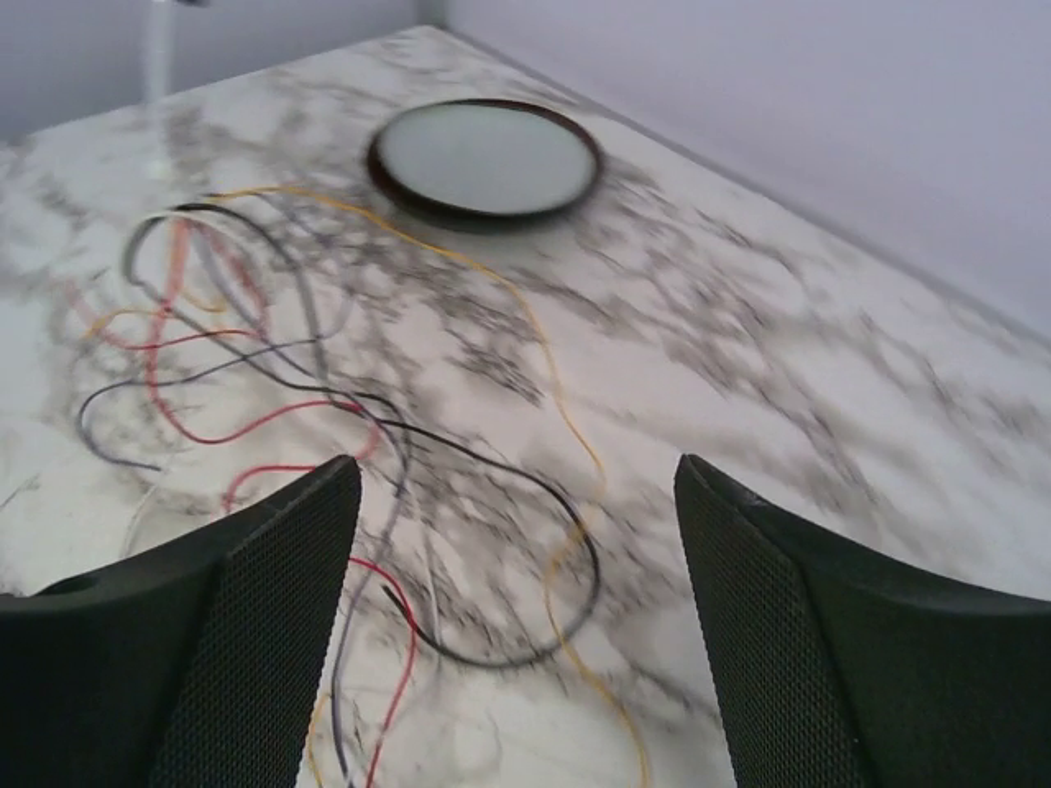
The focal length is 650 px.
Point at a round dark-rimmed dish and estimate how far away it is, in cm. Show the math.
Position in the image: (417, 201)
Opposite edges: (367, 165), (603, 165)
Size in pixels = 603 - 367 = 236 px
Actual size ≈ 19.6 cm
Distance from the camera = focal length * actual size / size in pixels = 650 * 19.6 / 236 = 54.0 cm
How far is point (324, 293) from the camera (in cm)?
46.2
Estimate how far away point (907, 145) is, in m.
0.508
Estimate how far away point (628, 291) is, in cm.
48.1
